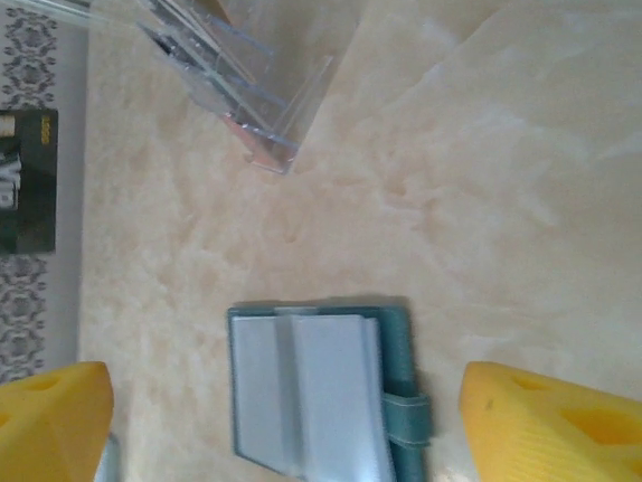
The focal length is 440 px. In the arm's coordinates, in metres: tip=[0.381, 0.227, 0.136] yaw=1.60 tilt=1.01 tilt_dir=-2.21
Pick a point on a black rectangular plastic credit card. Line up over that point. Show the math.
Black rectangular plastic credit card: at (2, 180)
Where the gripper would land: (535, 328)
Offset right in the picture ≈ -0.198 m
Offset up in the picture ≈ 0.072 m
Picture right, in the arm's axes = (cos(yaw), sin(yaw)) = (cos(1.60), sin(1.60)) = (-0.029, 1.000)
Picture up, in the arm's axes = (-sin(yaw), cos(yaw)) = (-1.000, -0.029)
Move = offset right × picture right + offset up × picture up = -0.198 × (-0.029, 1.000) + 0.072 × (-1.000, -0.029) = (-0.066, -0.200) m
Goal = tip + move = (0.381, 0.227) + (-0.066, -0.200) = (0.315, 0.027) m
Distance to move = √((-0.066)² + (-0.200)²) = 0.211 m
Lined up before moving (within 0.02 m)? 0.211 ≥ 0.02, so no
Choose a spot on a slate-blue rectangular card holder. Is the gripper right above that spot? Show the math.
Slate-blue rectangular card holder: at (312, 393)
Where the gripper would land: (535, 328)
Offset right in the picture ≈ -0.117 m
Offset up in the picture ≈ -0.047 m
Picture right, in the arm's axes = (cos(yaw), sin(yaw)) = (cos(1.60), sin(1.60)) = (-0.029, 1.000)
Picture up, in the arm's axes = (-sin(yaw), cos(yaw)) = (-1.000, -0.029)
Move = offset right × picture right + offset up × picture up = -0.117 × (-0.029, 1.000) + (-0.047) × (-1.000, -0.029) = (0.050, -0.116) m
Goal = tip + move = (0.381, 0.227) + (0.050, -0.116) = (0.431, 0.111) m
Distance to move = √(0.050² + (-0.116)²) = 0.126 m
Lined up (within 0.02 m)? 0.126 ≥ 0.02, so no
